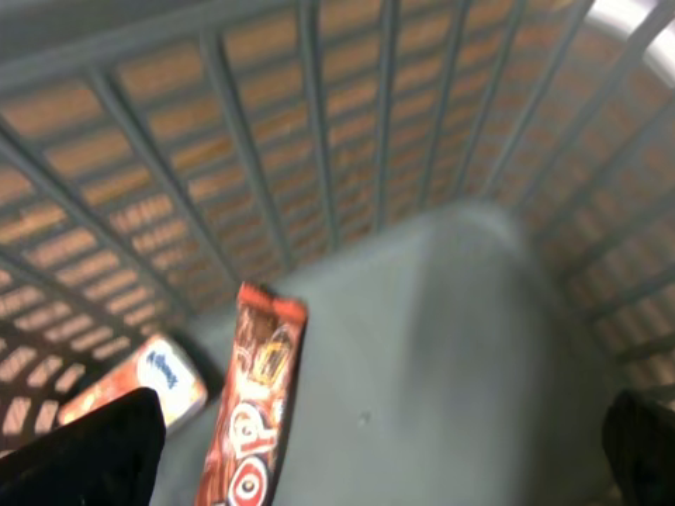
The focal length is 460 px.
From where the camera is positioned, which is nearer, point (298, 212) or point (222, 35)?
point (222, 35)

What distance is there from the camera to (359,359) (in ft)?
1.079

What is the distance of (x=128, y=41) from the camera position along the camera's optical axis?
0.483 ft

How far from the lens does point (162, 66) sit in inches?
6.27

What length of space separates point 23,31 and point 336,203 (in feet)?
0.591

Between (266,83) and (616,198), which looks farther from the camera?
(616,198)

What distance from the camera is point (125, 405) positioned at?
8.9 cm

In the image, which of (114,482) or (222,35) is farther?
(222,35)

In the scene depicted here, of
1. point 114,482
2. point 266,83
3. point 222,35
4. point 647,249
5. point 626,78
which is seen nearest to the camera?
point 114,482

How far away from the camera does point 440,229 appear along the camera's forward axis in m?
0.365

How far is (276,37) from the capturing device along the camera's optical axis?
0.551 ft

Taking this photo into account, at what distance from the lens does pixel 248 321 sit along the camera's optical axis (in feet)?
1.030

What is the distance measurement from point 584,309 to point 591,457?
0.102 meters

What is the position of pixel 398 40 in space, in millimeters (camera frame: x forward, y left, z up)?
(195, -27, 92)

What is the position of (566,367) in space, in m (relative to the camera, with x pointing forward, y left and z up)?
(0.319, -0.168, -0.084)

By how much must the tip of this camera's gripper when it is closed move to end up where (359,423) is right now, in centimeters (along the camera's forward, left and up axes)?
(21.8, -0.7, -8.3)

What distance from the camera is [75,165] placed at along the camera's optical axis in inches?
7.02

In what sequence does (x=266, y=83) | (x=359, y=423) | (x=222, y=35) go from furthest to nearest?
1. (x=359, y=423)
2. (x=266, y=83)
3. (x=222, y=35)

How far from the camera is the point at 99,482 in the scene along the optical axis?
0.275 feet

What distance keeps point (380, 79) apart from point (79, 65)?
0.119m

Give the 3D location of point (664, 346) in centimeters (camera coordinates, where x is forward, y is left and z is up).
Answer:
(26.7, -20.6, -5.9)

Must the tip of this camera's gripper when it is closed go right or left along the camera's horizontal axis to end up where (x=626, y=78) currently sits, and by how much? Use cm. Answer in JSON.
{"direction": "right", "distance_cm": 13.8}

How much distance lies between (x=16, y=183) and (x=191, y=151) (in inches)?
2.42

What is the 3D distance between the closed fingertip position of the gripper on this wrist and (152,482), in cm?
4.9

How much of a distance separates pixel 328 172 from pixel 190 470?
0.213 metres

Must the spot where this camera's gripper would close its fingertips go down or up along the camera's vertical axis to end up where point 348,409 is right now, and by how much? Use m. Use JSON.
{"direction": "down", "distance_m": 0.075}

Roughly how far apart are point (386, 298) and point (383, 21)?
207 mm
